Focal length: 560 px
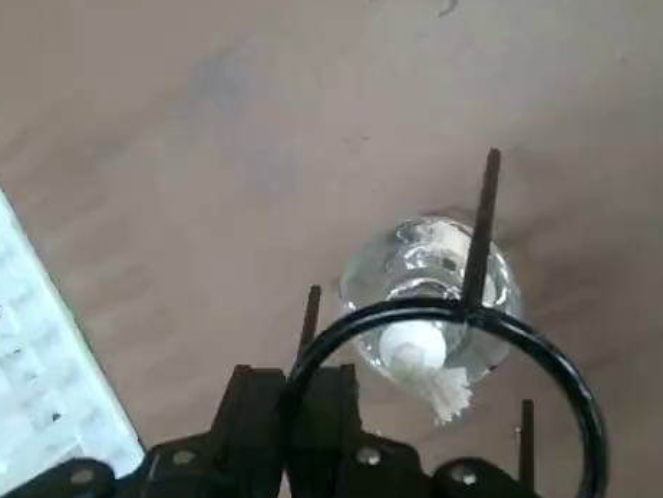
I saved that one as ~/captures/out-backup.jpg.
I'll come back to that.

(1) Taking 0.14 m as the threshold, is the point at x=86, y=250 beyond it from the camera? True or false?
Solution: True.
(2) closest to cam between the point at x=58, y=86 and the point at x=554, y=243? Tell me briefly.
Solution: The point at x=554, y=243, I think.
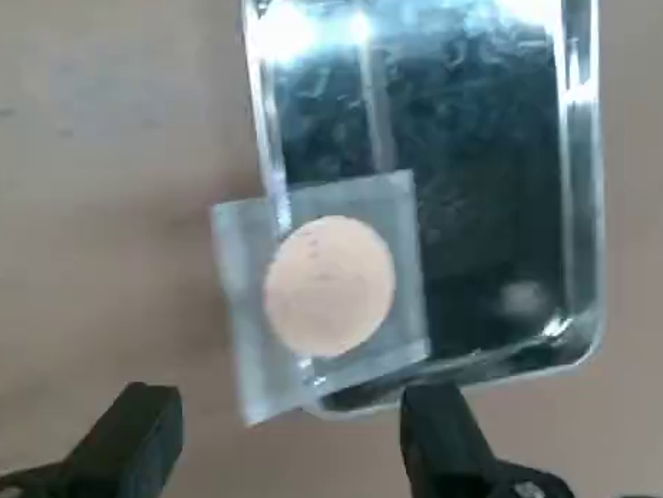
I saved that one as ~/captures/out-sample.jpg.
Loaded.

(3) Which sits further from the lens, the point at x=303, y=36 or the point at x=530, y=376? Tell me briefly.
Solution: The point at x=530, y=376, I'd say.
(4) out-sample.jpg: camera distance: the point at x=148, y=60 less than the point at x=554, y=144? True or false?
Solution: True.
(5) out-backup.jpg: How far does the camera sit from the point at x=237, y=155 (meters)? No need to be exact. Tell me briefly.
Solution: Estimated at 0.29 m.
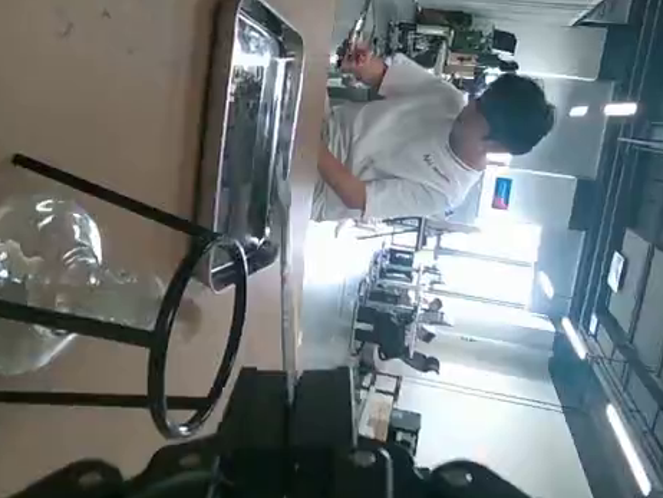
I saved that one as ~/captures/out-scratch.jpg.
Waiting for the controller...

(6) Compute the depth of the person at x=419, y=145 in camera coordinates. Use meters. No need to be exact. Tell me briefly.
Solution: Around 1.57 m.
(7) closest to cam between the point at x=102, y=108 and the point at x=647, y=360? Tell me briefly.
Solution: The point at x=102, y=108 is nearer.
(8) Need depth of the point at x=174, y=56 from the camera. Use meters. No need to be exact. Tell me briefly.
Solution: Looks like 0.40 m.
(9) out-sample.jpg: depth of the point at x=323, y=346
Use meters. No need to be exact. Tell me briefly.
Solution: Roughly 0.33 m from the viewpoint.
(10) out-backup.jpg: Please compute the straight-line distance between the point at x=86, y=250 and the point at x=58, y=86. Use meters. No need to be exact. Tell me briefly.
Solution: Roughly 0.10 m in a straight line.
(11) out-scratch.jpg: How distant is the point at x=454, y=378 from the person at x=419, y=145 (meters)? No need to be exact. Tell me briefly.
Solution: That's roughly 4.86 m.
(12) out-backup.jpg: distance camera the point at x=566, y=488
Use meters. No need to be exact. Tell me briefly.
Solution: 0.29 m.
